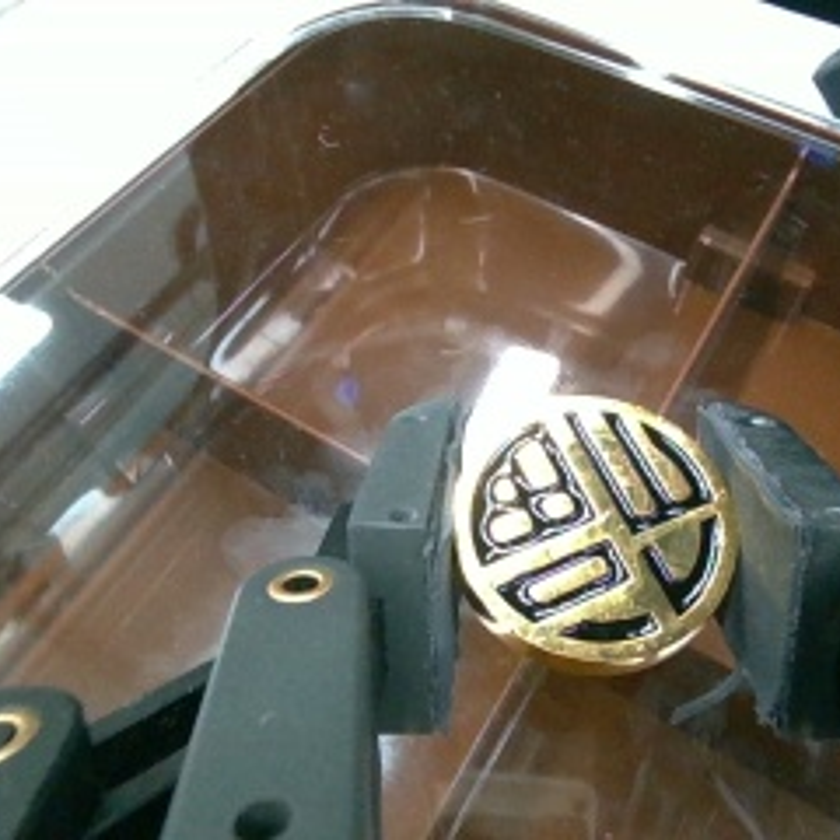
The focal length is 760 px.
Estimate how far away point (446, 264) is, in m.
0.235
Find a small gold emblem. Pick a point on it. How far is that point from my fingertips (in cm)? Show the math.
Where the fingertips would meet: pixel (579, 470), depth ≈ 11.4 cm
Small gold emblem: pixel (593, 502), depth ≈ 9.2 cm
Forward = object depth - fingertip depth = 9.2 - 11.4 = -2.2 cm
Right of the fingertips ≈ 0.0 cm
Down from the fingertips ≈ 0.2 cm
Distance = √(forward² + right² + down²) = √((-2.2)² + 0.0² + 0.2²) = 2.2 cm
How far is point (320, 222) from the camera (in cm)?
23.9
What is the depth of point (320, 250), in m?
0.235
